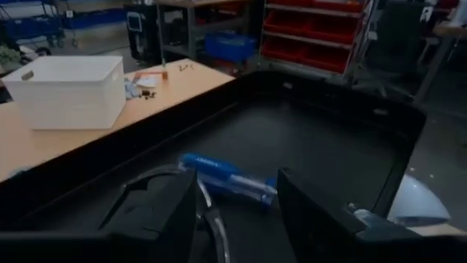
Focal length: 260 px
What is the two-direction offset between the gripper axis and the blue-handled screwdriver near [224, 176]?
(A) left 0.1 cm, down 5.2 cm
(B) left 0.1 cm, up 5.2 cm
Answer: (A)
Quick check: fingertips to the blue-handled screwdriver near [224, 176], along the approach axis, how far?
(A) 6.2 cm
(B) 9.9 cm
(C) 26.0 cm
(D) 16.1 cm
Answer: (B)
